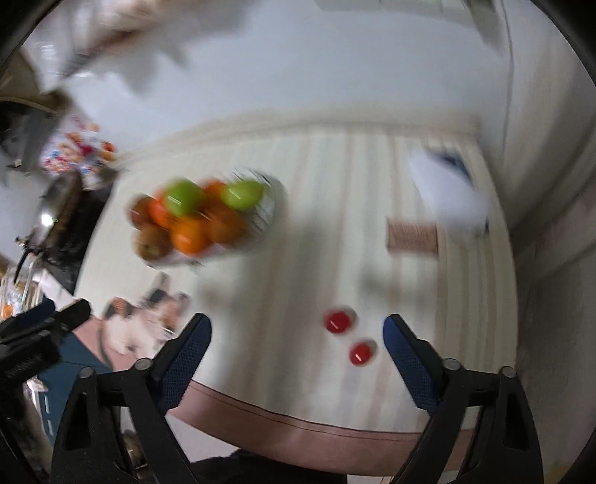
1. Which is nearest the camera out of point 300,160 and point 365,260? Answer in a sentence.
Of point 300,160 and point 365,260, the lower depth value goes to point 365,260.
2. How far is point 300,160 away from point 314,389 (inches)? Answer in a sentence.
The 3D distance between point 300,160 and point 314,389 comes to 13.5 in.
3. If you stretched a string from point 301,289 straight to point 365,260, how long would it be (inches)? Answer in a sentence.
Between point 301,289 and point 365,260, the distance is 3.5 in.
